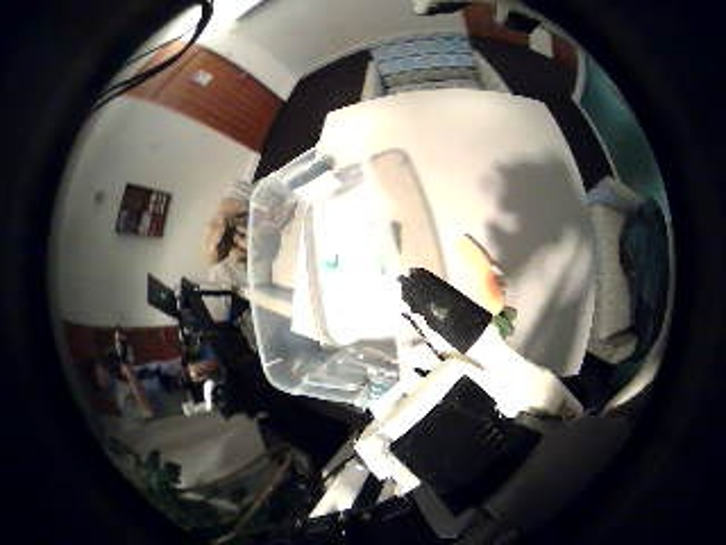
greater camera distance (the spot at pixel (255, 135), the spot at pixel (214, 225)): the spot at pixel (255, 135)
viewer distance to the spot at pixel (493, 287): 0.252 meters
est. distance the spot at pixel (255, 135) to the spot at pixel (441, 244): 3.246 meters
depth at the spot at pixel (280, 300): 0.381 meters
the spot at pixel (239, 169) camera distance: 2.000 meters
the spot at pixel (280, 300) / the spot at pixel (239, 169) distance: 2.771 meters
straight-line distance the spot at pixel (214, 225) to the spot at pixel (493, 287): 1.195 meters
depth reading for the spot at pixel (441, 244): 0.348 meters
